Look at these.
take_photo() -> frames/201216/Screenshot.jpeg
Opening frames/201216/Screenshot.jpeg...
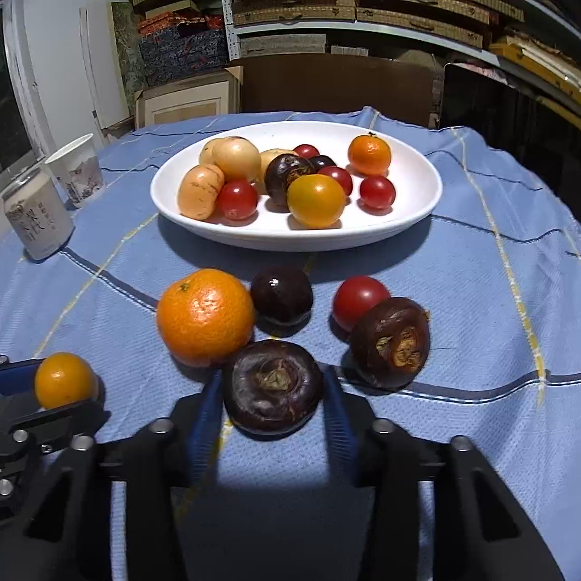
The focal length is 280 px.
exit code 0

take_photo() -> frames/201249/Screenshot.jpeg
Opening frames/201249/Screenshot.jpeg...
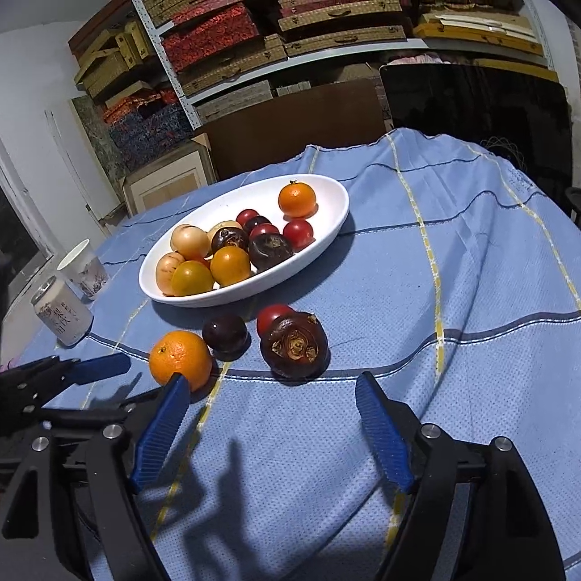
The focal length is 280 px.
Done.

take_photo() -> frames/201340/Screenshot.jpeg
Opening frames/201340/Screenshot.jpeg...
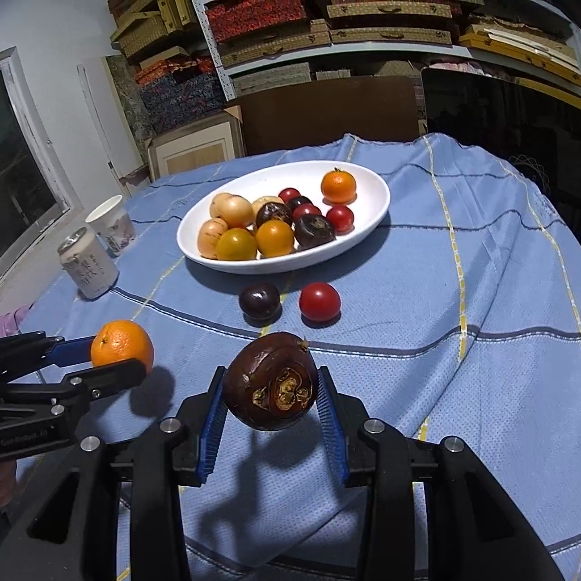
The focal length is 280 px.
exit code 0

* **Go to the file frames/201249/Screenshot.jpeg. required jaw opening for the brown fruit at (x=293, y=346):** 1.6 in
